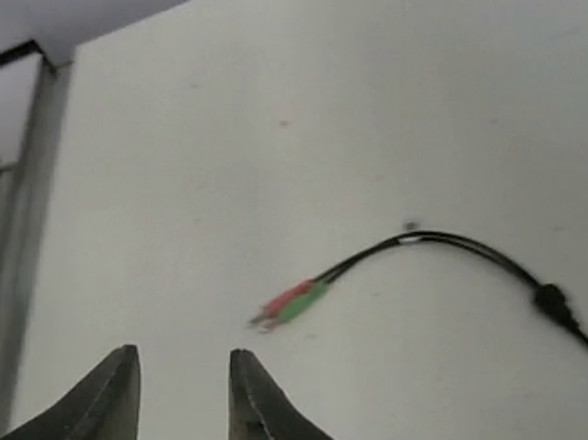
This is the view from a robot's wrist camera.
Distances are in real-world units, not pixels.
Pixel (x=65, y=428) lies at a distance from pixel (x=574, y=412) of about 28.5 centimetres.
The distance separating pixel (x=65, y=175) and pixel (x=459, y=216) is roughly 37.0 centimetres.
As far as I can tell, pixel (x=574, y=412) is 32.4 centimetres from the camera.
